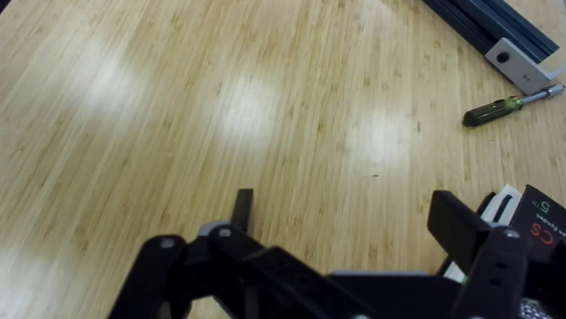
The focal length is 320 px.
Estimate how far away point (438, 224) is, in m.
0.153
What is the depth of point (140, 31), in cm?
38.9
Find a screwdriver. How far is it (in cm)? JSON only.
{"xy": [491, 112], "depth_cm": 38.9}
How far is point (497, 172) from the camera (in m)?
0.385
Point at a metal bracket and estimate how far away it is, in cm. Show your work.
Location: (517, 64)
Edge pixels: (502, 38), (550, 82)
Span in the image = sqrt((550 - 502)^2 + (82 - 38)^2) = 65 px
Real span ≈ 7.9 cm
Depth = focal length * real span / span in the image = 320 * 7.9 / 65 = 38.9 cm
